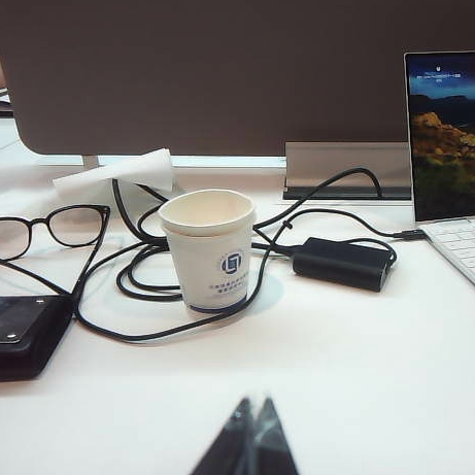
the paper cup width (real): 0.064 m
